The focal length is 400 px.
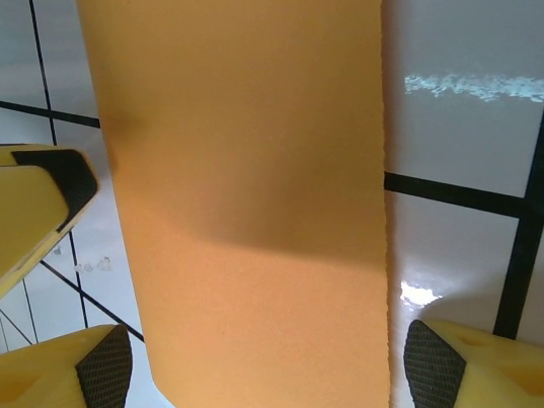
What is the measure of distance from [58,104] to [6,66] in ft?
0.19

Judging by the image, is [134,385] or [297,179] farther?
[134,385]

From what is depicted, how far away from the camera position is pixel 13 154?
0.400ft

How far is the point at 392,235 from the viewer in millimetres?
92

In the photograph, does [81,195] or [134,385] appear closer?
[81,195]

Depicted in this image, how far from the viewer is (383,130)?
8.7 cm

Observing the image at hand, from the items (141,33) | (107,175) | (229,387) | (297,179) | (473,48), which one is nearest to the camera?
(473,48)

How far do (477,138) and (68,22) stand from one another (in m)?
0.16

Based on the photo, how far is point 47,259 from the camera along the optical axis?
9.79 inches

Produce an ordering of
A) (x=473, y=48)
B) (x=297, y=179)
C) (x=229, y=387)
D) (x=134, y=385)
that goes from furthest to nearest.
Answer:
(x=134, y=385) > (x=229, y=387) > (x=297, y=179) > (x=473, y=48)

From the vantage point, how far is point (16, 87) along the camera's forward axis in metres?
0.21

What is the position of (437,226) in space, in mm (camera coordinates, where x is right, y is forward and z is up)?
(35, 85, -5)

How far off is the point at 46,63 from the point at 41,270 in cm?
14.7

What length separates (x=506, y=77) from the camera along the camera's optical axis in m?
0.07

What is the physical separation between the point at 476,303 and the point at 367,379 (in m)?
0.04

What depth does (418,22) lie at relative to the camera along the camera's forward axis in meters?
0.08

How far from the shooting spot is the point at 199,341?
0.15m

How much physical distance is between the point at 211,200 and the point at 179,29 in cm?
5.1

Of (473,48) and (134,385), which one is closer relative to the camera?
(473,48)

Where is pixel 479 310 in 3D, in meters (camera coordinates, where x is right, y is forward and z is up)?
(0.043, 0.084, -0.022)

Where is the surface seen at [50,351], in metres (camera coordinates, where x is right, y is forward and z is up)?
(-0.042, 0.075, -0.028)

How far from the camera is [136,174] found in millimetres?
146

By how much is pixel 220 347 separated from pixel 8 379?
0.274ft
